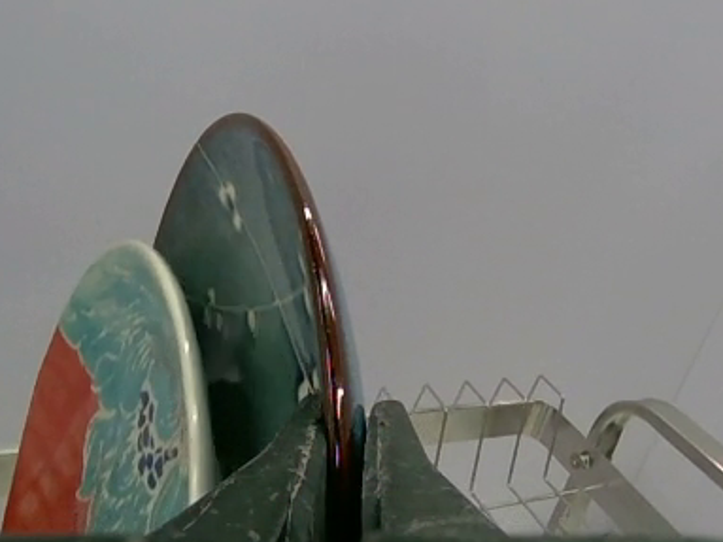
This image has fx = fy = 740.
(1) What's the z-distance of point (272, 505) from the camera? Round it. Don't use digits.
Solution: nine centimetres
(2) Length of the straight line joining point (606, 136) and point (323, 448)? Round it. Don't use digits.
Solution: fifty-five centimetres
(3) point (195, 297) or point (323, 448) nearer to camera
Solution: point (323, 448)
